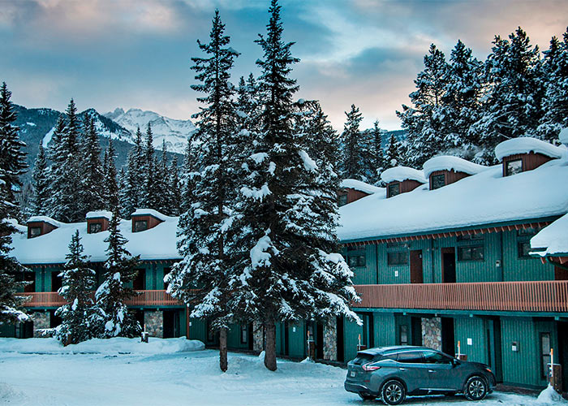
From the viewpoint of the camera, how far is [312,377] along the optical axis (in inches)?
979

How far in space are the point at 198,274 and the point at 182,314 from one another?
17.8 metres

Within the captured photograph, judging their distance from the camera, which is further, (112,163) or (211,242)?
(112,163)

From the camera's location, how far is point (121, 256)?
4059 cm

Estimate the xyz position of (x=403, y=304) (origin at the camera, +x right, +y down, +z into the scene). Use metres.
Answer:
(5.60, 4.77, 27.23)

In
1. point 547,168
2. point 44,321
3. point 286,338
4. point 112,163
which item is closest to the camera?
point 547,168

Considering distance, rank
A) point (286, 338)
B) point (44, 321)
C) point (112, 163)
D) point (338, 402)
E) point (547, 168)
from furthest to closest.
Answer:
point (112, 163) → point (44, 321) → point (286, 338) → point (547, 168) → point (338, 402)

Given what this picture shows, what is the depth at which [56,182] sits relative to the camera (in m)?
66.0

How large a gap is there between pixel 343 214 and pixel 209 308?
12146mm

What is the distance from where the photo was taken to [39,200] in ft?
239

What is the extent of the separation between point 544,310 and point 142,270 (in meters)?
30.6

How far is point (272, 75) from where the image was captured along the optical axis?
26.5m

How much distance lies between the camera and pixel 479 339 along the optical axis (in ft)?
82.3

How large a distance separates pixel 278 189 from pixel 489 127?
25.5m

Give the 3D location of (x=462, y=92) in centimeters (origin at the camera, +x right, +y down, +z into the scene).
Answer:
(1525, -944, 4959)

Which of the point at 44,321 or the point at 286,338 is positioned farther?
the point at 44,321

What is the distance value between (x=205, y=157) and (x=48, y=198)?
51581 millimetres

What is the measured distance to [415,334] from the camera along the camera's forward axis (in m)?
29.0

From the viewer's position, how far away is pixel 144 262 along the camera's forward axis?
42344 millimetres

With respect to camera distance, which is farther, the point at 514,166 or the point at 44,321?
the point at 44,321

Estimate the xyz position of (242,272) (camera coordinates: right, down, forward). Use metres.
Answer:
(-1.87, 3.10, 25.98)

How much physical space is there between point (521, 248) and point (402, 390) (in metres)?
9.54

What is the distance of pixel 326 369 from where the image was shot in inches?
1048
